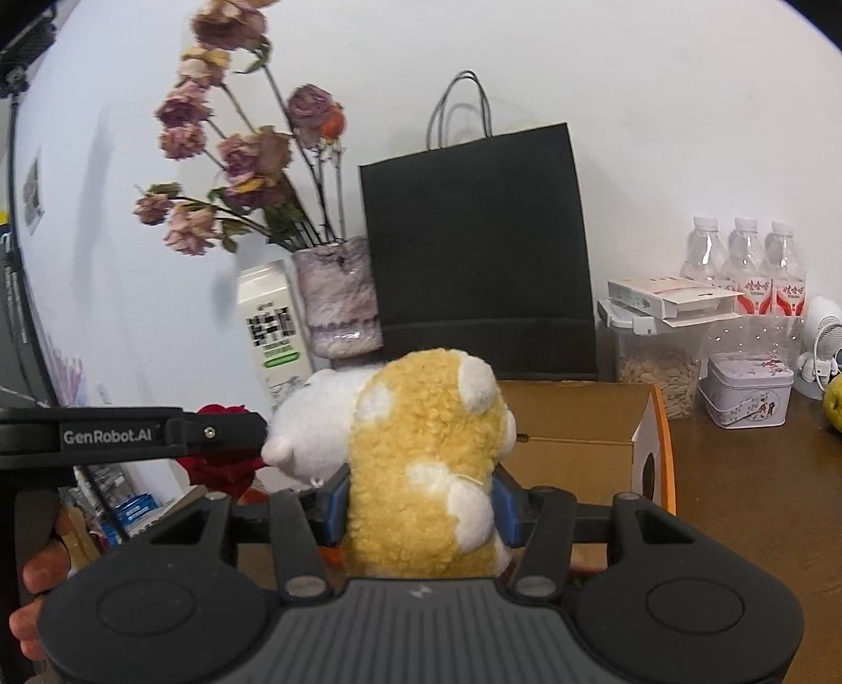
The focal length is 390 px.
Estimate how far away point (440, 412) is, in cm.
11.7
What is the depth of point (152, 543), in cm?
5.9
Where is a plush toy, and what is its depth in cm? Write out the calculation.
Pixel: (434, 423)
Edge pixels: (349, 461), (495, 465)
Size in pixels = sqrt((495 - 349)^2 + (465 - 461)^2) = 146 px
Physical size: about 4.5 cm
Distance = focal length * physical size / size in pixels = 390 * 4.5 / 146 = 12.0 cm
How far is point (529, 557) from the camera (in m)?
0.065
